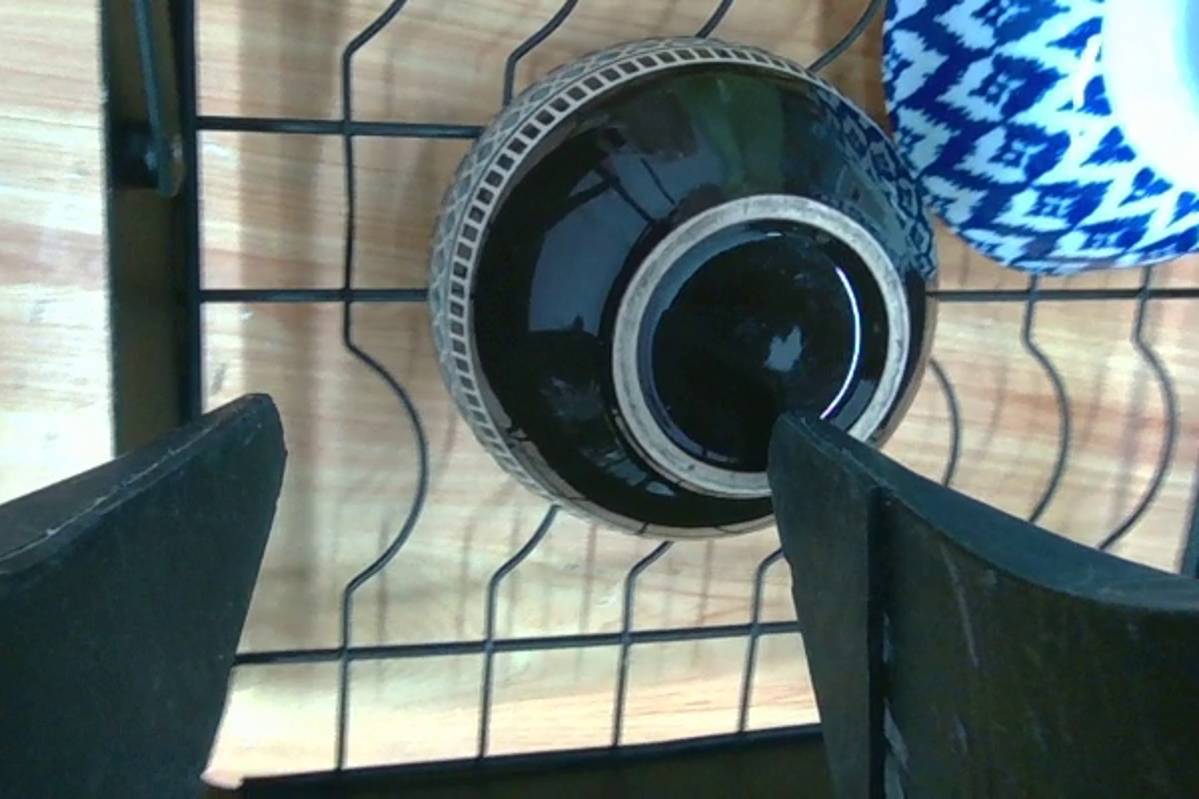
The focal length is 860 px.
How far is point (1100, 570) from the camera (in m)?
0.077
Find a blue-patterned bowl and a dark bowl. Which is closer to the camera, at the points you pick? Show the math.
Blue-patterned bowl: pixel (1150, 38), depth ≈ 16.6 cm
Dark bowl: pixel (686, 248), depth ≈ 14.4 cm
Compare the depths: 14.4 < 16.6
Closer to the camera: dark bowl
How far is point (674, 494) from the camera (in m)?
0.155
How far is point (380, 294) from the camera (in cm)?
21.9
